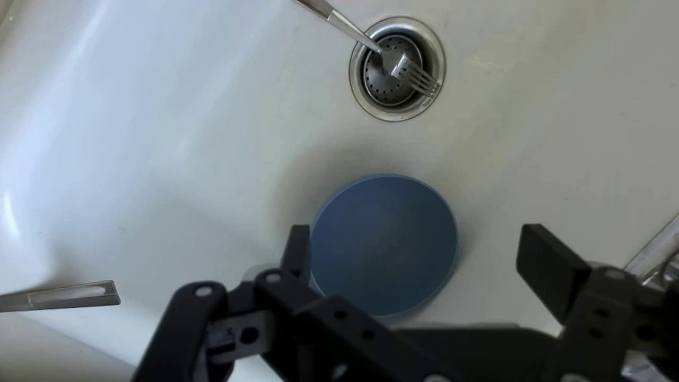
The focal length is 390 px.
Could you estimate how far pixel (211, 95) is from the camera?
41.1 cm

I'm checking: pixel (449, 196) further than 30 cm from the camera? Yes or no?
yes

quick q: pixel (164, 354) farther from cam than the blue bowl? Yes or no? If it isn't there, say "None".
no

Find the fork and give the pixel. If it isn't there, say "None".
(414, 74)

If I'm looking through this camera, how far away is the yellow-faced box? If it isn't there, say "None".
None

